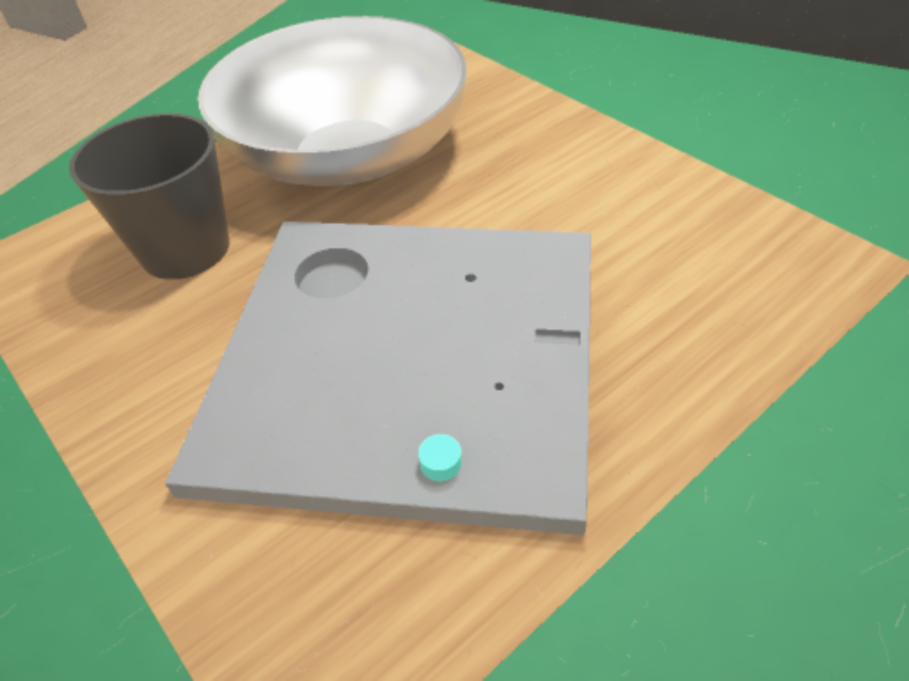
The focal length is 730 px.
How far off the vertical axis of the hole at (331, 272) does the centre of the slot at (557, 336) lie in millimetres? 148
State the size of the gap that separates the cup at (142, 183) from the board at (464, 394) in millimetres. 35
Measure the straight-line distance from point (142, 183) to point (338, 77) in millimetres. 195
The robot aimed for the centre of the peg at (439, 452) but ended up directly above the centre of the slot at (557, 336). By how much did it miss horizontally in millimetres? 103
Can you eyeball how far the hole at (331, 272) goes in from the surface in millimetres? 12
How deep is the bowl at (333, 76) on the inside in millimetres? 59
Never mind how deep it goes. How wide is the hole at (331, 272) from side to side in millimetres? 46
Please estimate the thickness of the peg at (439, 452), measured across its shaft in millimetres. 20
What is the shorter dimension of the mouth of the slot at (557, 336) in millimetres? 10
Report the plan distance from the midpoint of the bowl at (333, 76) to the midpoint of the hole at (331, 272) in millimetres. 155
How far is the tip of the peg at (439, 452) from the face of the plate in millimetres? 10
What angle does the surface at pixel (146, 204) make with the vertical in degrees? 10
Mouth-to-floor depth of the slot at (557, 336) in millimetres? 4
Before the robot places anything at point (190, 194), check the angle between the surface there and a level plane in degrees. 81
